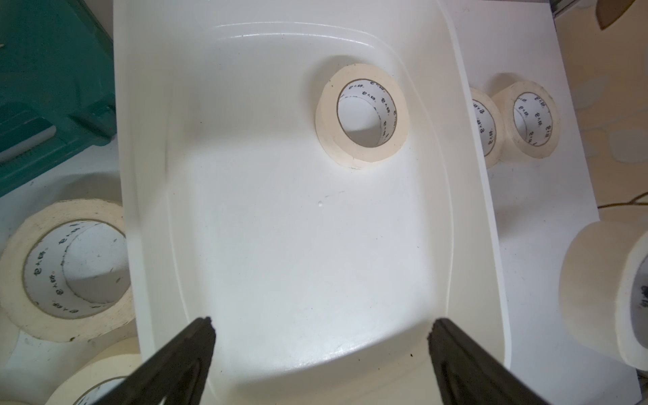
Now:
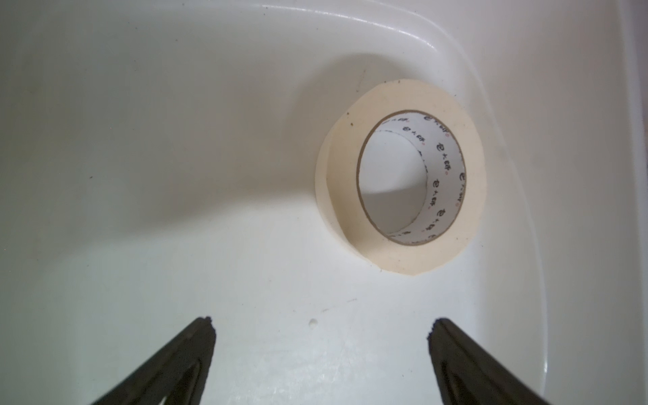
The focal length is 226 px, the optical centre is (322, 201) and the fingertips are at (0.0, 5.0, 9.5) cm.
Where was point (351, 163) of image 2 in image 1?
[333, 105]
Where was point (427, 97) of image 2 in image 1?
[370, 71]
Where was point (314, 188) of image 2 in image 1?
[315, 127]
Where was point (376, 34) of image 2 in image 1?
[343, 44]
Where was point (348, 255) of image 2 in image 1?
[337, 166]
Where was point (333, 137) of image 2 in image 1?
[323, 95]
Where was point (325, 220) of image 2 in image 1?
[322, 143]
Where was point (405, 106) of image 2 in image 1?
[359, 76]
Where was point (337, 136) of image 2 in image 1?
[325, 92]
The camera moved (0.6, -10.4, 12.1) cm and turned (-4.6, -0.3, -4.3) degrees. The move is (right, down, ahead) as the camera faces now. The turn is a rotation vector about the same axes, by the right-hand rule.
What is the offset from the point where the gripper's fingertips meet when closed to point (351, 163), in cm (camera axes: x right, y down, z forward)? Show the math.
Match in image 1: (333, 105)
Lens distortion: small, but non-square pixels can throw off triangulation
Depth ~ 13.5 cm
Right of the camera ~ 1.7 cm
Down from the camera ~ -2.1 cm
From the fingertips = (right, down, depth) - fingertips = (1.7, -2.1, 13.5) - (0.0, 5.0, 9.5) = (1.7, -7.1, 4.0) cm
Between the fingers? no
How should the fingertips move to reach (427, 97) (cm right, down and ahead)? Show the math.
Match in image 1: (370, 71)
Lens distortion: small, but non-square pixels can throw off triangulation
Depth ~ 14.6 cm
Right of the camera ~ 6.7 cm
Down from the camera ~ -6.3 cm
From the fingertips = (right, down, depth) - fingertips = (6.7, -6.3, 14.6) - (0.0, 5.0, 9.5) = (6.7, -11.3, 5.1) cm
Between the fingers? no
